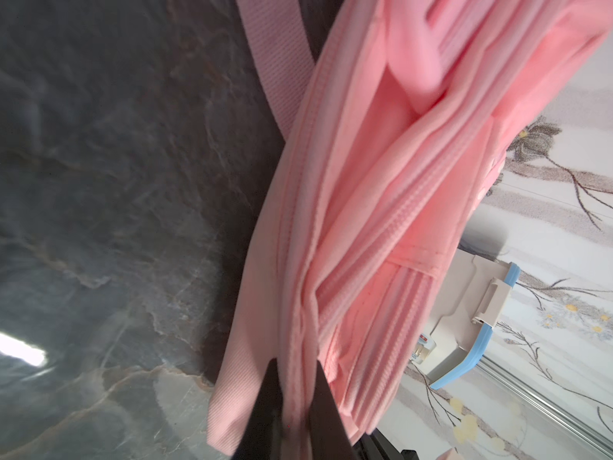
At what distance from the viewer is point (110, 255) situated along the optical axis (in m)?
0.077

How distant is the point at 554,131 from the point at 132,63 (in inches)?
23.47

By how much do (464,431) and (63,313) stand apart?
1.065 meters

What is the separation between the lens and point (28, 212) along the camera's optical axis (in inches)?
2.26

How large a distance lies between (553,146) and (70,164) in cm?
62.6

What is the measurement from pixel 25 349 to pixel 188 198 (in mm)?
61

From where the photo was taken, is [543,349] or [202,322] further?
[543,349]

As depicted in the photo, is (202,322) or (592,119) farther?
(592,119)

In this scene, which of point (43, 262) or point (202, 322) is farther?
point (202, 322)

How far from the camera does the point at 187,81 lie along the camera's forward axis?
73mm

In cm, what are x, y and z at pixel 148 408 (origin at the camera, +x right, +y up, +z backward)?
(-7.8, -8.2, -12.2)

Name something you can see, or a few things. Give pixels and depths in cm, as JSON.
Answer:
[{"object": "blue lid", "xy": [474, 354], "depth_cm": 47.9}]

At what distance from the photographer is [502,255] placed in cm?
63.9

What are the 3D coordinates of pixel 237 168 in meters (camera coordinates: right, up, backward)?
(-0.028, 0.023, -0.102)

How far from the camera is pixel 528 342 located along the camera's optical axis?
75.3 centimetres

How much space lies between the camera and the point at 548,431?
31.38 inches

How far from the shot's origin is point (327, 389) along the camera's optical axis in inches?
2.88

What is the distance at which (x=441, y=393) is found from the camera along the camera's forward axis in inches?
34.33
